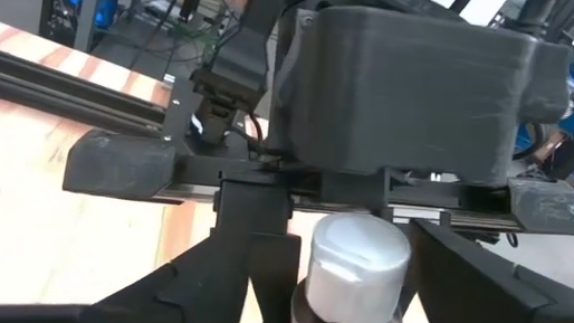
closer to camera: the spot at (408, 167) or the spot at (210, 63)? Reply in plain English. -> The spot at (408, 167), it seems.
How far from the camera would you say the spot at (288, 275) is, in m? Reply in plain English. -> About 0.123 m.
Check which of the spot at (458, 212) and the spot at (169, 65) is farther from the camera. Reply in plain English. -> The spot at (169, 65).
Is the spot at (219, 271) further back in the scene than the spot at (194, 47)? True or false? -> False
If you measured straight from the spot at (408, 167) to the spot at (210, 63) with a ruler, what would you get, in m? Reply in plain English. -> Best guess: 0.397 m.
